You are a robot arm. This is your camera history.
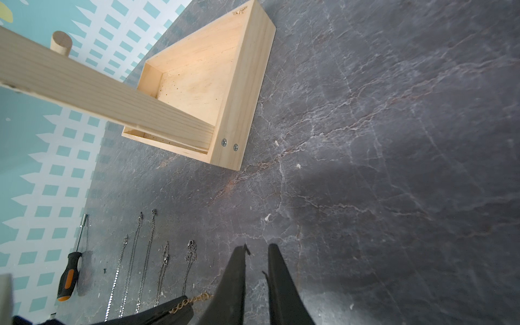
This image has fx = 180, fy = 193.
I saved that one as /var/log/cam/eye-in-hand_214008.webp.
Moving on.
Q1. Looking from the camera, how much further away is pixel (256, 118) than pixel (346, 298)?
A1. 81 millimetres.

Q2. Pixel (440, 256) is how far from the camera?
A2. 88 millimetres.

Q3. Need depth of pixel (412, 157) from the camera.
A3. 103 millimetres.

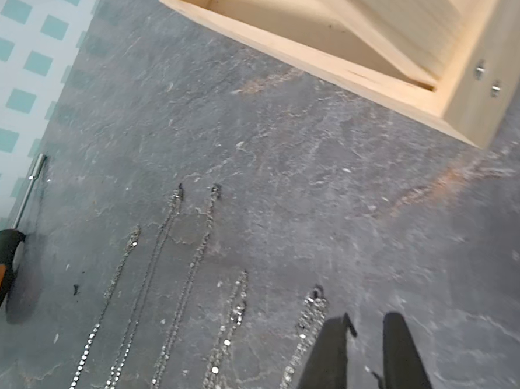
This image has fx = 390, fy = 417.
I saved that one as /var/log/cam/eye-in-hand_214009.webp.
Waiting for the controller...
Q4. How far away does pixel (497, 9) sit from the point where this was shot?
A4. 105 millimetres.

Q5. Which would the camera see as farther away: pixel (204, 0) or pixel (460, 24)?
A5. Pixel (204, 0).

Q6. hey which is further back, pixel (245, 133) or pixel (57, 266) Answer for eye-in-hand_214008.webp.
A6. Pixel (57, 266).

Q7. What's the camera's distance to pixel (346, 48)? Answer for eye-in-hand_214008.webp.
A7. 143 millimetres.

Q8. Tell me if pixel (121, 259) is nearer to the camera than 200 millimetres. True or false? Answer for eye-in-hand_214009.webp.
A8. False.

